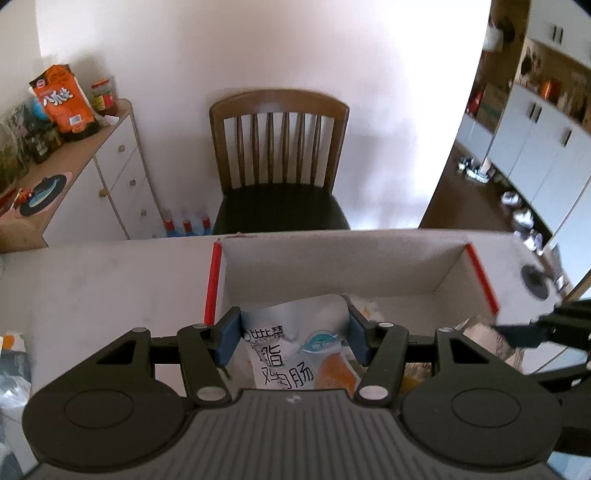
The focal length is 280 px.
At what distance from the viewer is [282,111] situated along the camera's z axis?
818 millimetres

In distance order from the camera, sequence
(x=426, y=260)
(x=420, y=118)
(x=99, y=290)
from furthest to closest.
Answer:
1. (x=420, y=118)
2. (x=99, y=290)
3. (x=426, y=260)

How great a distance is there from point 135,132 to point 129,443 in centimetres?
101.0

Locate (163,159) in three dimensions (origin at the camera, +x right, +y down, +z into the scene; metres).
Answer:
(-0.490, -0.325, 0.915)

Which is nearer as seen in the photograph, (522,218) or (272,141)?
(272,141)

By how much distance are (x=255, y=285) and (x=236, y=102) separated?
69.0 centimetres

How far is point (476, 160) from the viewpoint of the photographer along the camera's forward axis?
6.927ft

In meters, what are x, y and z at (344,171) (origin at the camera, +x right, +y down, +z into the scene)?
(0.210, -0.309, 1.102)

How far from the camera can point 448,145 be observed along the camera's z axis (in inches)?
41.97

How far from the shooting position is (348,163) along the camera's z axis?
3.508 feet

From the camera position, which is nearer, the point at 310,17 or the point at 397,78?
the point at 310,17

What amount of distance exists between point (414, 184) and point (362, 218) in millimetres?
310

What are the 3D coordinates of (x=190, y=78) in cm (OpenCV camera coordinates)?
(-33.0, -53.4, 71.2)

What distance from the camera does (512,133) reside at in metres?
1.610

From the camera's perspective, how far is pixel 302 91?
0.792m

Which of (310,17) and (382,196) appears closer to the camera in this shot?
(310,17)

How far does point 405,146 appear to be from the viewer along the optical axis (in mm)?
1047

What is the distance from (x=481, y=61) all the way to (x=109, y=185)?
10.078 feet

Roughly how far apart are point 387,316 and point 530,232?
2.184m

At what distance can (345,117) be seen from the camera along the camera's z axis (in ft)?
2.668

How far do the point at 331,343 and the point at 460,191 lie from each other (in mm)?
2240

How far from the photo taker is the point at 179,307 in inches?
12.49

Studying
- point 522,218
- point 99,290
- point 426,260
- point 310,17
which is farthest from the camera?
point 522,218
